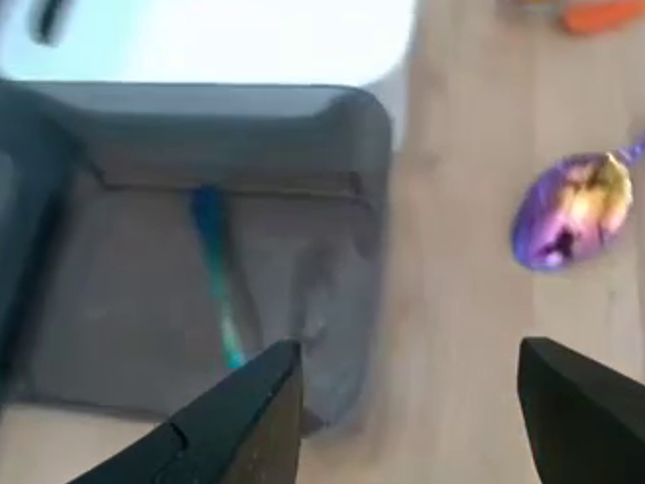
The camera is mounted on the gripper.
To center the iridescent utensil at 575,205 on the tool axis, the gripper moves 10 cm to the right and 3 cm down.
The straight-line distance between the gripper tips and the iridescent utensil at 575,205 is 21 cm.
